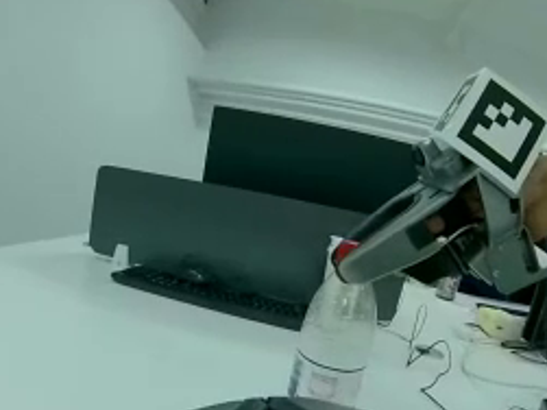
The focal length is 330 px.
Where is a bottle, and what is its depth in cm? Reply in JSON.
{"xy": [332, 341], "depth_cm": 26.7}
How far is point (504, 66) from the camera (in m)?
2.931
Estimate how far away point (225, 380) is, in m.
0.438
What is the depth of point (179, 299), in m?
0.692
